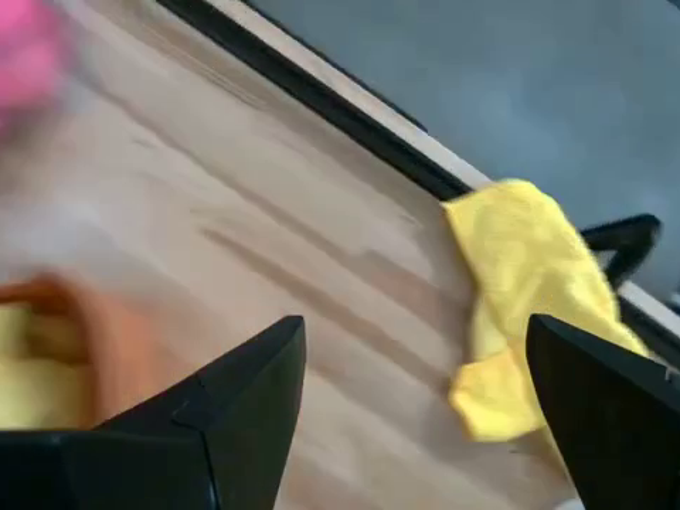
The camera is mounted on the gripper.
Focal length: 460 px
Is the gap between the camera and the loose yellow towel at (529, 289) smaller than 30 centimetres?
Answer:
Nope
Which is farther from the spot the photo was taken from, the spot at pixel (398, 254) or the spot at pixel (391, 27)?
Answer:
The spot at pixel (391, 27)
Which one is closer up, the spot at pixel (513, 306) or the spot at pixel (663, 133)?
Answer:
The spot at pixel (513, 306)
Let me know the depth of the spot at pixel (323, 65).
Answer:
41.1 centimetres
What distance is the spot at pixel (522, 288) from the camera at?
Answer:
36.2 centimetres
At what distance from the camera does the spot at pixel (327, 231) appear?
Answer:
40.2 centimetres
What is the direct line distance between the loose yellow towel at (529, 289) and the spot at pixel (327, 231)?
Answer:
17.5 centimetres
